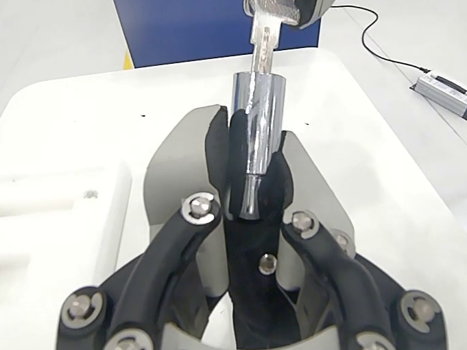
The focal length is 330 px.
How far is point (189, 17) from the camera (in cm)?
63.5
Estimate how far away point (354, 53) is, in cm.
179.8
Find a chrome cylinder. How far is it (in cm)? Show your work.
Location: (258, 93)
Edges: (251, 219), (260, 72)
Apparent span = √((260 − 251)² + (219 − 72)²) = 147 px
Actual span ≈ 4.9 cm
Depth = focal length × actual span / apparent span = 330 × 4.9 / 147 = 11.0 cm
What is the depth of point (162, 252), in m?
0.078
